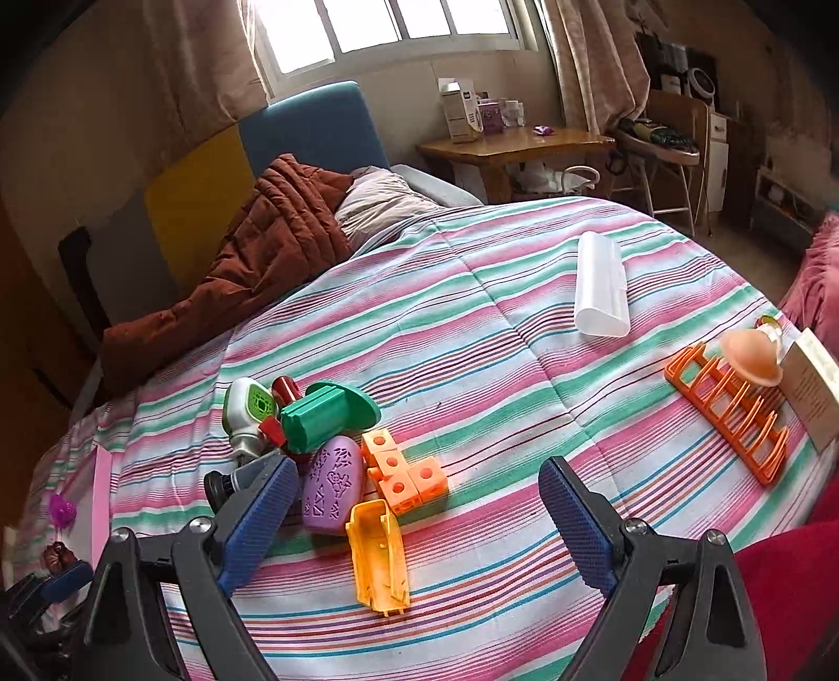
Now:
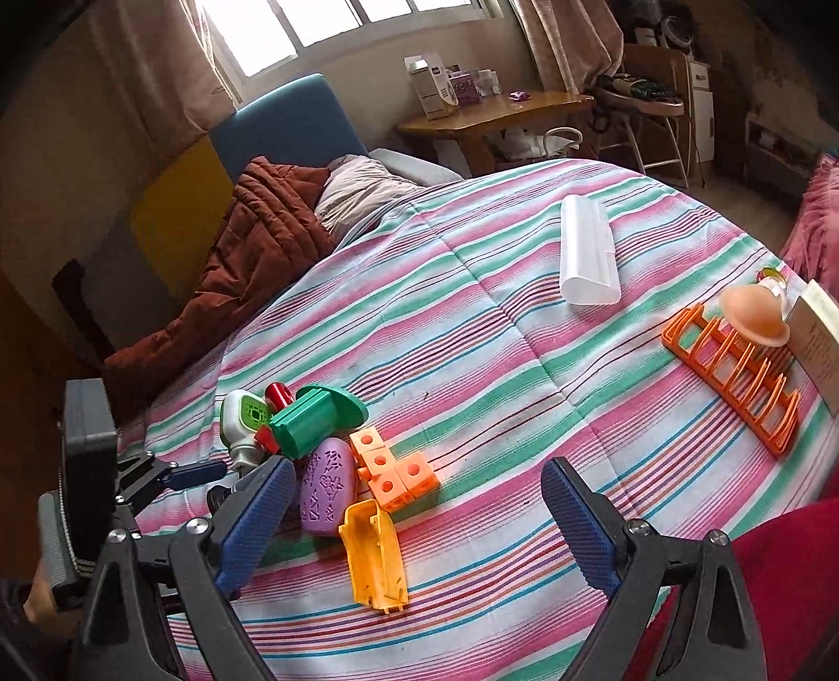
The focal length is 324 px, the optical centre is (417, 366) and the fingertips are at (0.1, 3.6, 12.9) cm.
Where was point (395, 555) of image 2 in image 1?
[400, 557]
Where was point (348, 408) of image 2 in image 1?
[362, 408]
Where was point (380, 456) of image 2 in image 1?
[392, 457]
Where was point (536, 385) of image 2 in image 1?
[546, 405]
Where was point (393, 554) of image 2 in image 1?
[398, 556]
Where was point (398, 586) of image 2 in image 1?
[402, 588]
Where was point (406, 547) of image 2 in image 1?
[411, 550]
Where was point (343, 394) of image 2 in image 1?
[358, 393]
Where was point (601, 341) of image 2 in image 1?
[609, 370]
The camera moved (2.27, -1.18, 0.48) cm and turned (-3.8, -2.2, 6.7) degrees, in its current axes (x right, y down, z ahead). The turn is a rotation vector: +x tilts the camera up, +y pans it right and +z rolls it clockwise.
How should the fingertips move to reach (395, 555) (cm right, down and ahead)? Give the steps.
Same point in image 1: (400, 557)
Lens distortion: too large to triangulate
Depth ≈ 17.4 cm
Right of the camera ≈ -1.3 cm
Down from the camera ≈ 11.5 cm
From the fingertips = (right, down, depth) − fingertips = (-1.3, 11.5, 17.4) − (0.1, 3.6, 12.9) = (-1.4, 7.9, 4.5) cm
Is that point where the fingertips would close? no
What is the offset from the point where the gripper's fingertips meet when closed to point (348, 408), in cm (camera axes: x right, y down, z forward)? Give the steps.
Same point in image 1: (362, 408)
Lens distortion: small
Corrected for the turn = (362, 408) rotated by (3.8, 2.2, -6.7) degrees = (379, 391)
Shift in x = 379 − 348 = 31 px
Pixels from centre = 379 − 417 = -38 px
Depth = (focal length × move right − pixels from centre × move ahead) / shift = (324 × 2.27 − (-38) × 0.48) / 31 = (735.48 − (-18.24)) / 31 = 753.72 / 31 = 24.3 cm
Right of the camera = (x − centre x) × depth / focal length = (348 − 417) × 24.3 / 324 = -5.2 cm
Down from the camera = (y − centre y) × depth / focal length = (408 − 366) × 24.3 / 324 = 3.1 cm
From the fingertips = (right, down, depth) − fingertips = (-5.2, 3.1, 24.3) − (0.1, 3.6, 12.9) = (-5.3, -0.5, 11.4) cm
Is that point where the fingertips would close? no
